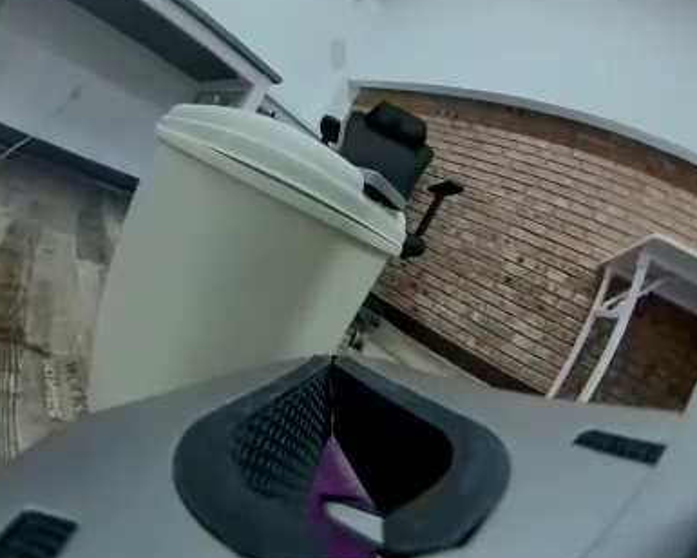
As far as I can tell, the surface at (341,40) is 5ft from the camera.
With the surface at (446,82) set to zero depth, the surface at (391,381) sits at -4ft.
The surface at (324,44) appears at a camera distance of 5ft.
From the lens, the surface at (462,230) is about 5ft away.
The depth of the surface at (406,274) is 5ft.
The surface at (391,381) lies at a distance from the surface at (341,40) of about 8ft.
